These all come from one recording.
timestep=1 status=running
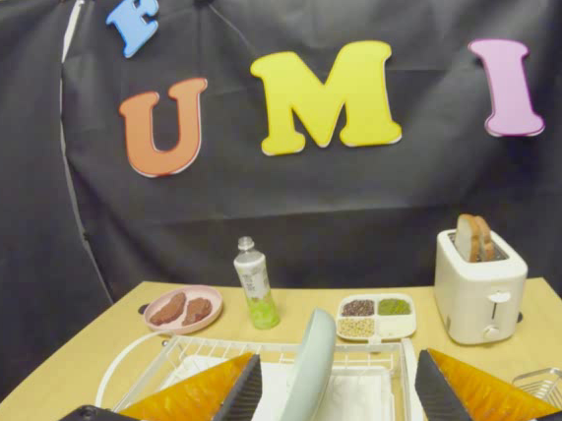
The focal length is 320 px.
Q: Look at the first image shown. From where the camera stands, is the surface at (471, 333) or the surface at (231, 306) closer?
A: the surface at (471, 333)
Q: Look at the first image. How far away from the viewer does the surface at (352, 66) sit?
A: 0.698 m
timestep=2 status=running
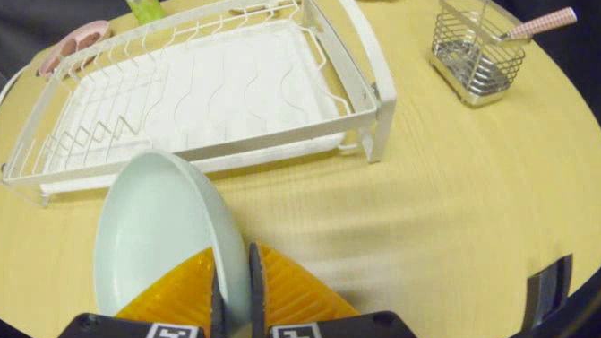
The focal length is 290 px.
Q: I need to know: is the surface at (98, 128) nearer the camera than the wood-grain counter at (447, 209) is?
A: no
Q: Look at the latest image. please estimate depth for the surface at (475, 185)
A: 0.238 m
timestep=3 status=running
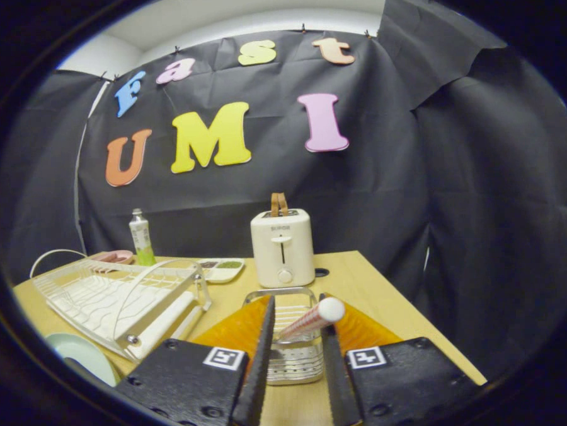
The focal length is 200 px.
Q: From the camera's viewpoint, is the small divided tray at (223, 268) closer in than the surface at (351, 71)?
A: yes
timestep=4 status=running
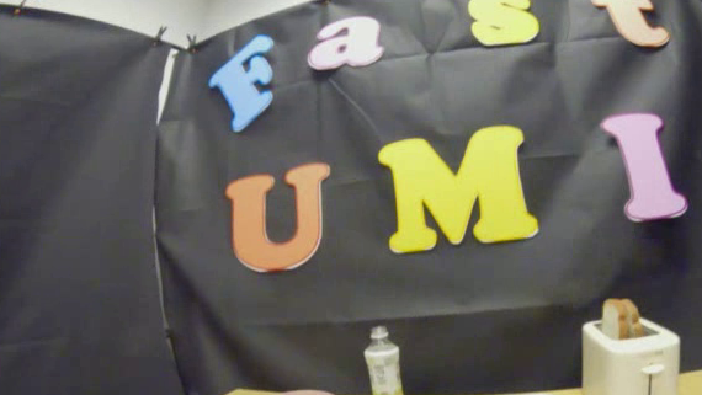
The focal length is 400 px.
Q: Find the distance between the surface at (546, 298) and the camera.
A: 0.776 m
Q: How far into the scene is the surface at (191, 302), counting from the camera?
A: 1.076 m
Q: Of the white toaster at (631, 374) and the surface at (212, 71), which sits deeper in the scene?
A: the surface at (212, 71)
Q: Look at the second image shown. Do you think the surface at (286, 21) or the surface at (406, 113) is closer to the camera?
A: the surface at (406, 113)
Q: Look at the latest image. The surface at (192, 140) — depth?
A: 1.212 m
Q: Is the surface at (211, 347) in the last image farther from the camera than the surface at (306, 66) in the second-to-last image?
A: yes
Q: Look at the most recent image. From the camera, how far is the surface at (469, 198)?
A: 0.899 m
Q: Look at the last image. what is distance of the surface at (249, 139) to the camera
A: 1.149 m
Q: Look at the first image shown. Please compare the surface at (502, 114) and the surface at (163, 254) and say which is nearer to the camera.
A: the surface at (502, 114)
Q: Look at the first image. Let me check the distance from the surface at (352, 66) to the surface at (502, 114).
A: 0.398 m
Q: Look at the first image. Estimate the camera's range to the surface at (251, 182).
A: 0.831 m
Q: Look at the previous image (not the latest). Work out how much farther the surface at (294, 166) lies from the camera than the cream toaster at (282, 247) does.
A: 0.351 m
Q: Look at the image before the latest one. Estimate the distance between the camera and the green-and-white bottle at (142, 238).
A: 0.482 m
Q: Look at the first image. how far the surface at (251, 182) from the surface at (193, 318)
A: 0.414 m
